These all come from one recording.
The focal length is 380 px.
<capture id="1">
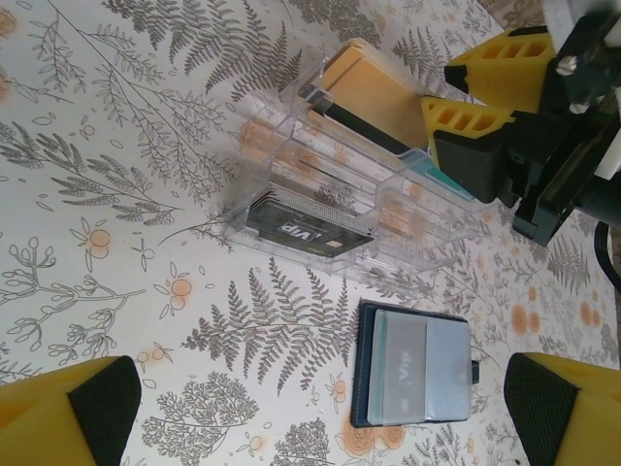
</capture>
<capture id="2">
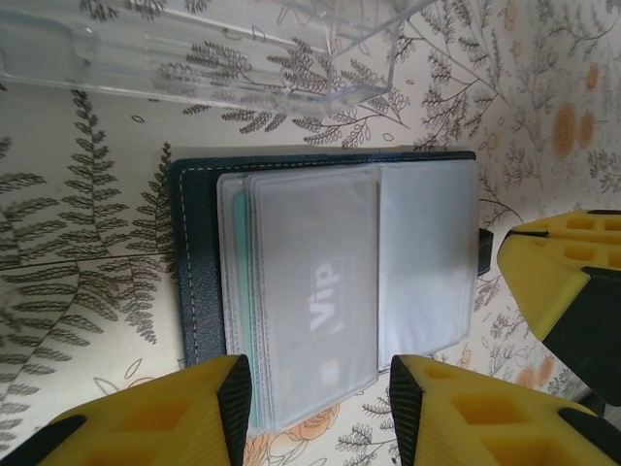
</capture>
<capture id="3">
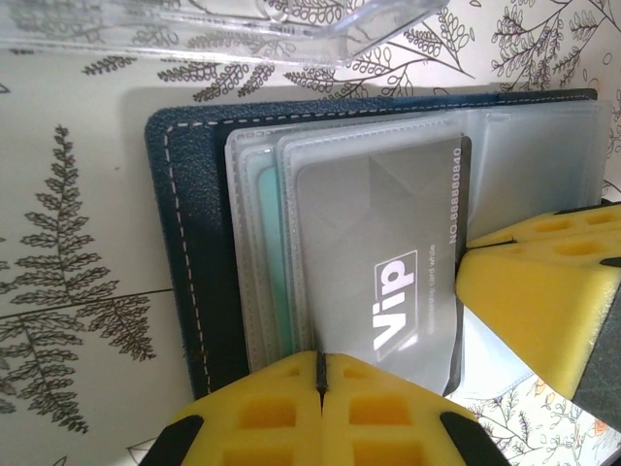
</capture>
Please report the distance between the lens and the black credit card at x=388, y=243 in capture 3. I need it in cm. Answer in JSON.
{"value_cm": 9.6}

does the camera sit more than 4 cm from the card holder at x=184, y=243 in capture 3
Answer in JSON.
{"value": true}

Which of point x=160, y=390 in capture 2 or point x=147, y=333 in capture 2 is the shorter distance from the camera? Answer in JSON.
{"value": "point x=160, y=390 in capture 2"}

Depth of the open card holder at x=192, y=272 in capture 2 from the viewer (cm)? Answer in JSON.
{"value_cm": 11.6}

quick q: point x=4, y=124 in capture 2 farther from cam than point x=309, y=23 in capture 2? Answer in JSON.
{"value": false}

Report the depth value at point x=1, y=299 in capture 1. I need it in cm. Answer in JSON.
{"value_cm": 19.6}

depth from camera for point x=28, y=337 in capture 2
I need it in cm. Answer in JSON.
{"value_cm": 9.9}

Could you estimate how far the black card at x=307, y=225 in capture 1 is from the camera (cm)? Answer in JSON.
{"value_cm": 26.6}

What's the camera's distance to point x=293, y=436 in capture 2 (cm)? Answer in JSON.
{"value_cm": 16.1}

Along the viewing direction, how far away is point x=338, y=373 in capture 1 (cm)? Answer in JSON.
{"value_cm": 31.3}

